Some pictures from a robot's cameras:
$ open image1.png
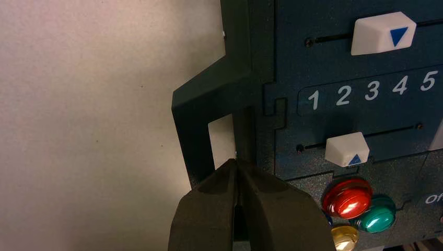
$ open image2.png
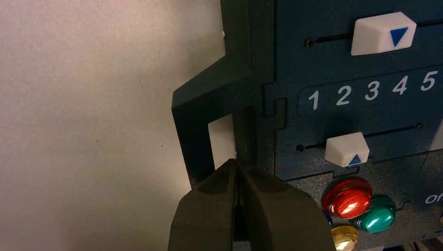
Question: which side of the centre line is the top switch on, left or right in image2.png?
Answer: right

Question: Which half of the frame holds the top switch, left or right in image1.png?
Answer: right

